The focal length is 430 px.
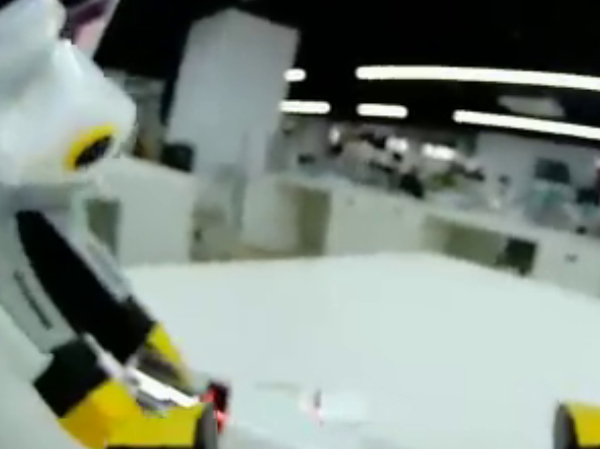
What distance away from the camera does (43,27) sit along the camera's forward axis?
0.426 ft

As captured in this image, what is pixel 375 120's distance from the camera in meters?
4.709

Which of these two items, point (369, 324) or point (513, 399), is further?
point (369, 324)

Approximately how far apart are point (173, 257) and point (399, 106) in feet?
11.143

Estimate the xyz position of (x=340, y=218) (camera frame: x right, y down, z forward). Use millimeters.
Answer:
(298, -45, 3175)

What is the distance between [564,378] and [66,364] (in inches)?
17.93

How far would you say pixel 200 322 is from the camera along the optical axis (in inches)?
17.67

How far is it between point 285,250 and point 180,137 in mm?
1837

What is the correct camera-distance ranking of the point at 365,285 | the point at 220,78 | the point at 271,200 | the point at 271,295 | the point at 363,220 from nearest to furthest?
the point at 271,295 < the point at 365,285 < the point at 363,220 < the point at 271,200 < the point at 220,78

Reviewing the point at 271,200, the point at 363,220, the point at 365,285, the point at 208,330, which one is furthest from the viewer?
the point at 271,200

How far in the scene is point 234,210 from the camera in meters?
3.694

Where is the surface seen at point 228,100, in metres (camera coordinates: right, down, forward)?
(-0.794, -1.309, 4.469)

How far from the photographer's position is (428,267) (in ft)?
2.921

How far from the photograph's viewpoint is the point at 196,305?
490 mm

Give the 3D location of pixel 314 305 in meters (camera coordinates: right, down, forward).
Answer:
(0.017, 0.105, 0.552)

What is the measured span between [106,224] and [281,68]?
133.88 inches

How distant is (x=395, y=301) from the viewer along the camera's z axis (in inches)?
24.23

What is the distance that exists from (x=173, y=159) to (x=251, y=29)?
1.639m

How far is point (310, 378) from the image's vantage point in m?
0.358

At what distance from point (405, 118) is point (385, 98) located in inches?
12.80

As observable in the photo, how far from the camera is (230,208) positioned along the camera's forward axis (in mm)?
3668

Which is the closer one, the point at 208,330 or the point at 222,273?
the point at 208,330
